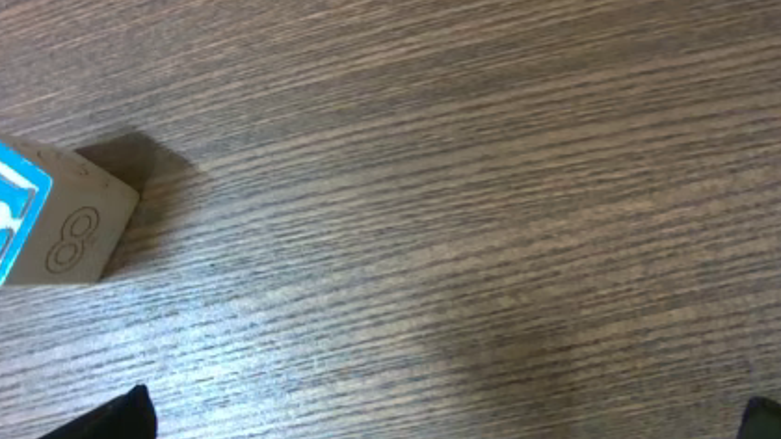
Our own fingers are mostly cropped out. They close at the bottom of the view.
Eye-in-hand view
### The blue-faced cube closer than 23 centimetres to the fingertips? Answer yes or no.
Yes.

